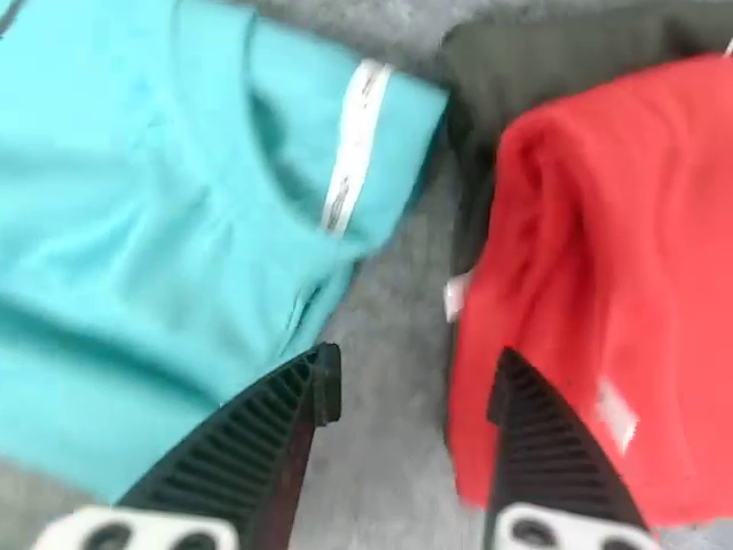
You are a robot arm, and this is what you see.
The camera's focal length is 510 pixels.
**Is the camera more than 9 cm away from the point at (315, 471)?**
Yes

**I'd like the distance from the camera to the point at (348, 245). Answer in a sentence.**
In this image, the depth of the point at (348, 245) is roughly 18.4 cm.

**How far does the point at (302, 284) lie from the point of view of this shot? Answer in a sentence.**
The point at (302, 284) lies at roughly 19.5 cm from the camera.

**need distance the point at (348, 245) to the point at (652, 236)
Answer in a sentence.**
distance from the point at (348, 245) to the point at (652, 236) is roughly 9.5 cm

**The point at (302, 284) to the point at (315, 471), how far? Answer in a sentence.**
The distance from the point at (302, 284) to the point at (315, 471) is 8.8 cm.

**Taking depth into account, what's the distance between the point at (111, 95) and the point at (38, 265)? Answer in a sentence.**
The direct distance between the point at (111, 95) and the point at (38, 265) works out to 6.8 cm.

